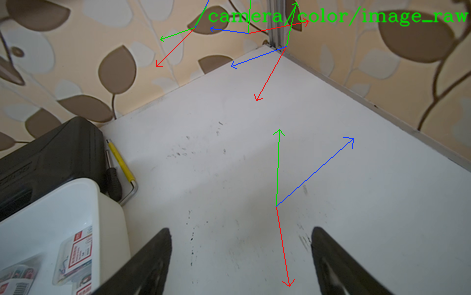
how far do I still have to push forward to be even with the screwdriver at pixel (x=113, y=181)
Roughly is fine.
0.17 meters
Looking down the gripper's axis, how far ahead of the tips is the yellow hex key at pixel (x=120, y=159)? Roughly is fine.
0.22 meters
